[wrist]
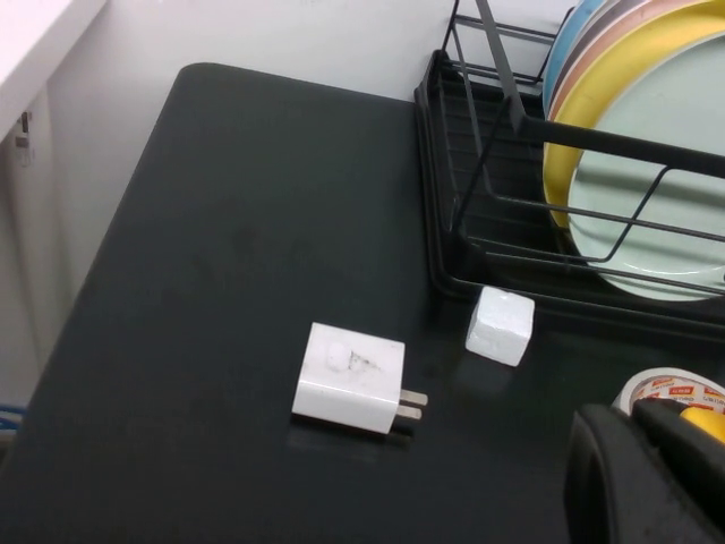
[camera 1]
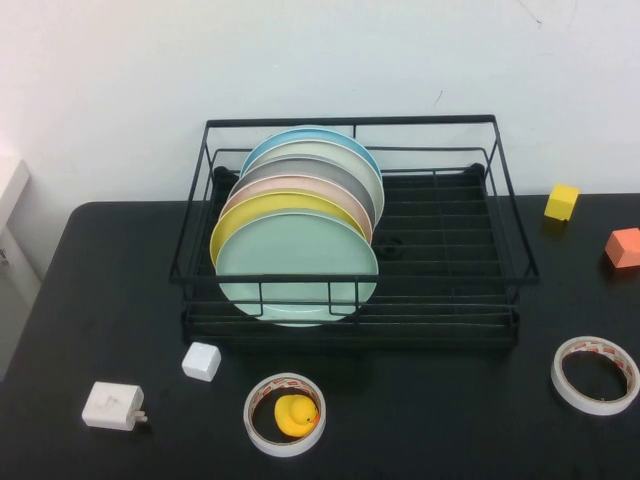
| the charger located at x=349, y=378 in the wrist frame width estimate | 7 centimeters |
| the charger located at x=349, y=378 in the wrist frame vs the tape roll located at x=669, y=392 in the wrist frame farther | the tape roll |
